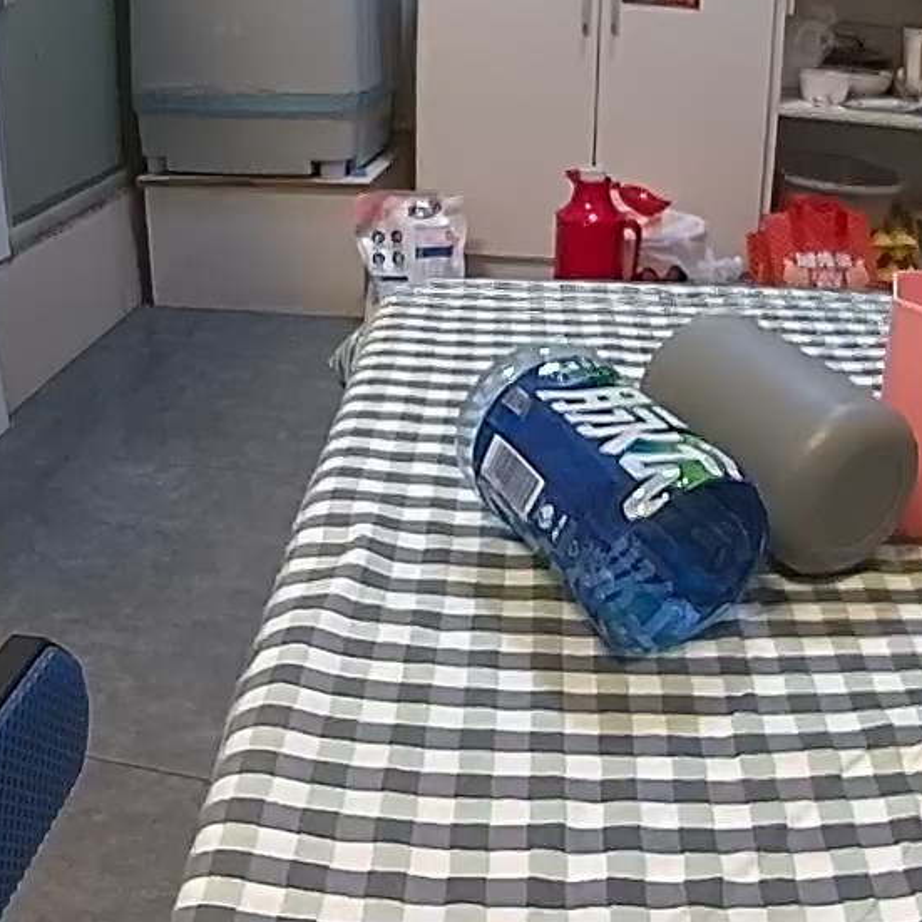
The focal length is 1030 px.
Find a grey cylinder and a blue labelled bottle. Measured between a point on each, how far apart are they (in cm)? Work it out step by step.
Grey cylinder: pixel (817, 445), depth ≈ 34.6 cm
Blue labelled bottle: pixel (594, 476), depth ≈ 31.8 cm
Gap across the image ≈ 8.1 cm
Depth gap = 34.6 - 31.8 = 2.8 cm
Distance = √(gap across the image² + depth gap²) = √(8.1² + 2.8²) = 8.6 cm
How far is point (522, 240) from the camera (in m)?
2.083
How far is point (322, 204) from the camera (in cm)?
201.4
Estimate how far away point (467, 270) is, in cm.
211.1
